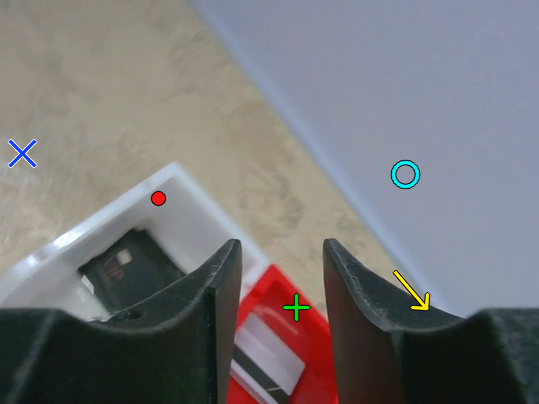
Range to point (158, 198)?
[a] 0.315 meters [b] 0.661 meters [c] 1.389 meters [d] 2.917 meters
a
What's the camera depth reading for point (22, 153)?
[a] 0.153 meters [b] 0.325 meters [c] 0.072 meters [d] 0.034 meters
b
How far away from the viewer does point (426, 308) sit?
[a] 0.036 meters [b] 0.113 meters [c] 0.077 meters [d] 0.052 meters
c
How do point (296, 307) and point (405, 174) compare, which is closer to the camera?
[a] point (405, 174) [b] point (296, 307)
b
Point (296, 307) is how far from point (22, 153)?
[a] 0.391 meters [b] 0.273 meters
b
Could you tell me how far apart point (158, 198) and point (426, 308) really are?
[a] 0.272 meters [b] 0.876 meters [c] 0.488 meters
a
